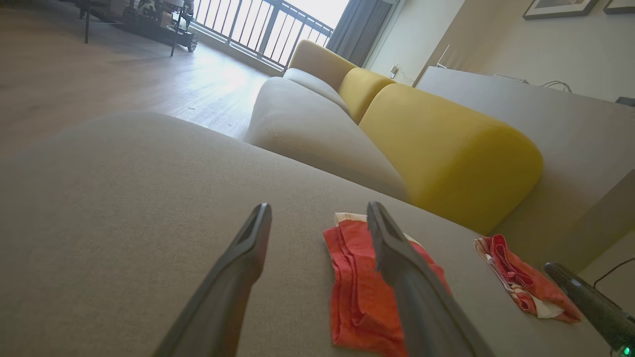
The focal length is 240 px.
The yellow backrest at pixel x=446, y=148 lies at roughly 862 mm from the camera.
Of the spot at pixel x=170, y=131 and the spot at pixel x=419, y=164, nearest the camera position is the spot at pixel x=170, y=131.
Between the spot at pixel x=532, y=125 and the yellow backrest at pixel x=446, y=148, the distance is 397 mm.
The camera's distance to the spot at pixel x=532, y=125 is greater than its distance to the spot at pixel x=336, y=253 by 642 mm.
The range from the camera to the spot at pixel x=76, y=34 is 1526 mm.
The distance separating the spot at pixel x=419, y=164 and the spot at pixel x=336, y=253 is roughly 804 mm.
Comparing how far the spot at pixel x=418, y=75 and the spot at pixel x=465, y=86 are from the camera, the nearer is the spot at pixel x=465, y=86.
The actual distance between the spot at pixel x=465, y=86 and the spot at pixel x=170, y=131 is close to 1560 mm.
